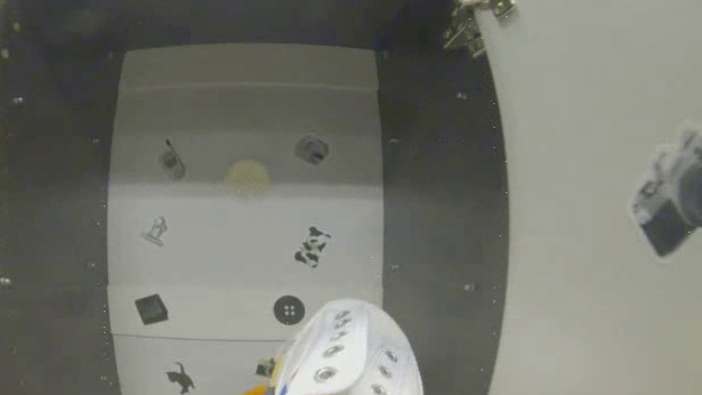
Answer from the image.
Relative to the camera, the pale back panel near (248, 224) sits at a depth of 38.9 cm.
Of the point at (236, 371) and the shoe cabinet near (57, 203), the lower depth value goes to the shoe cabinet near (57, 203).
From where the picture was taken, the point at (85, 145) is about 29.9 cm away.
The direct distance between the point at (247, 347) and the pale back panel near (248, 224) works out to 16.3 cm.
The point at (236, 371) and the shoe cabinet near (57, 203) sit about 29.2 cm from each other.
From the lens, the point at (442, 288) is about 28.9 cm away.
